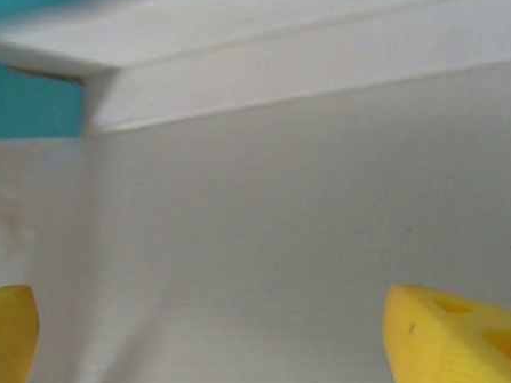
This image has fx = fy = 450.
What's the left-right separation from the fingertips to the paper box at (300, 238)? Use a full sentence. To line the gripper up with the paper box at (300, 238), it needs to move 3.3 cm right.
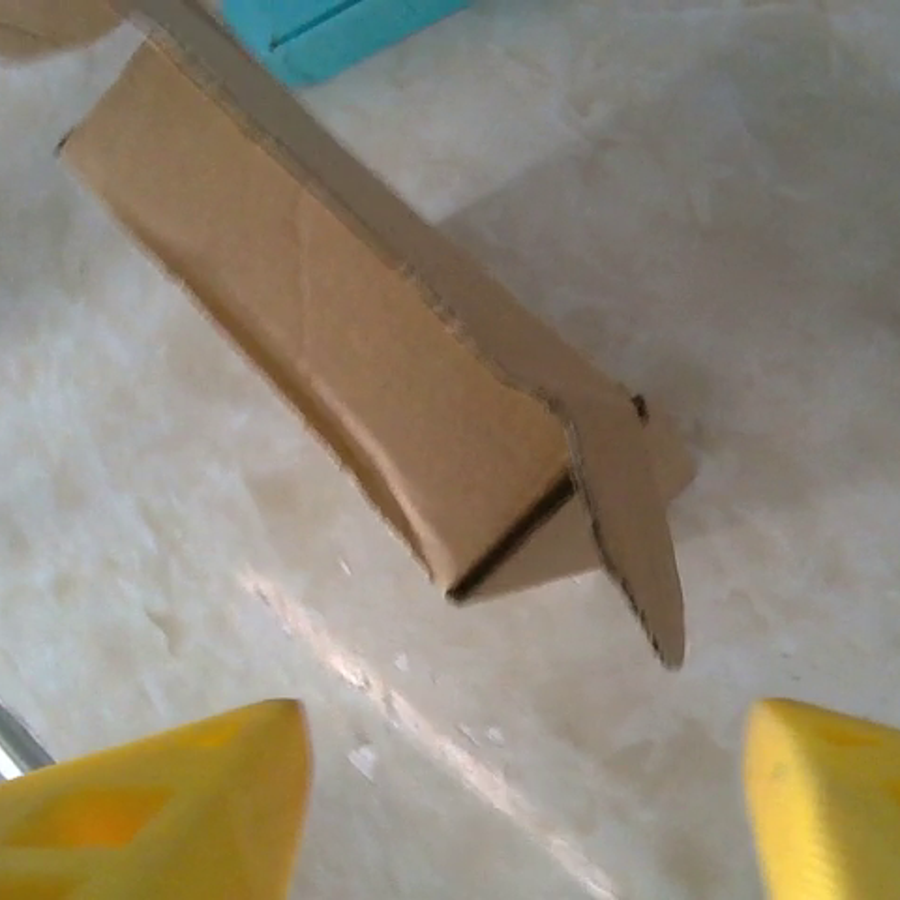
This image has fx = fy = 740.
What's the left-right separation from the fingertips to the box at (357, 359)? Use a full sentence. To line the gripper up with the box at (357, 359), it needs to move 3.3 cm left.
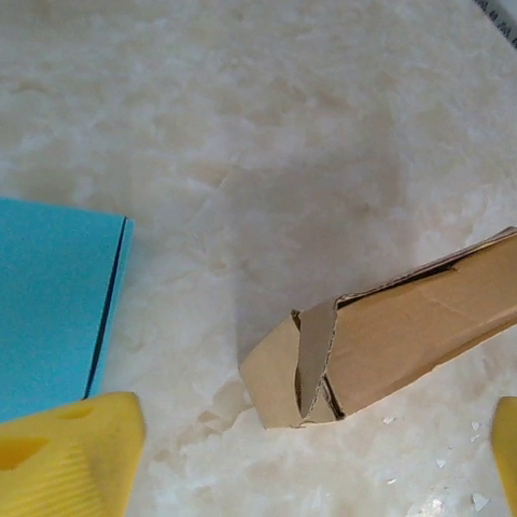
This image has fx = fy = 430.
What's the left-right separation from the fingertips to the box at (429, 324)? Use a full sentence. To line the gripper up with the box at (429, 324), it needs to move 5.4 cm right.
